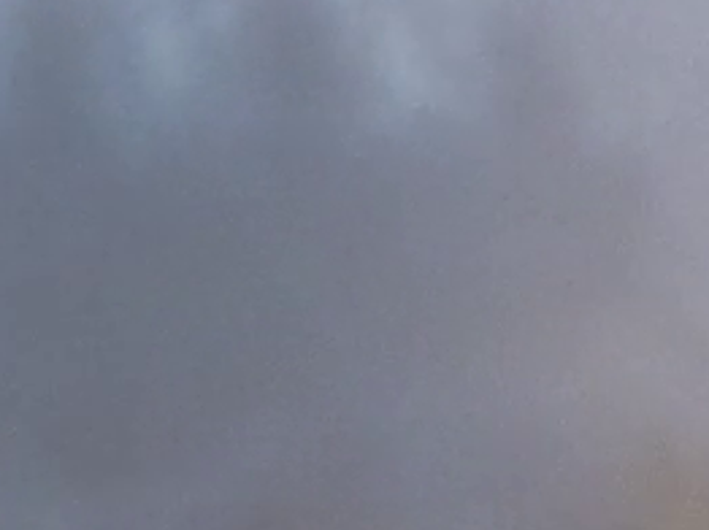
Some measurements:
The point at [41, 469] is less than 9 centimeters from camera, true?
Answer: no
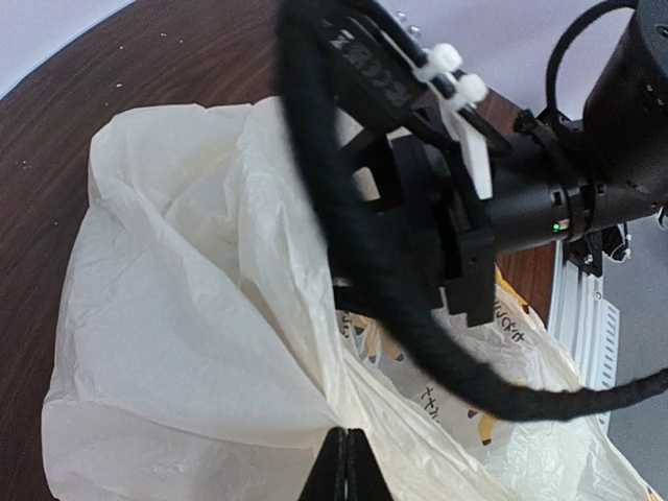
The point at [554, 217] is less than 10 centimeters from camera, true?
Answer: no
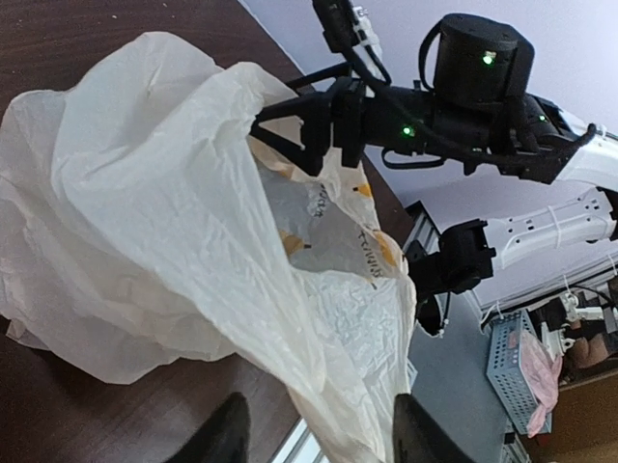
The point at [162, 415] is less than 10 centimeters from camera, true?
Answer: no
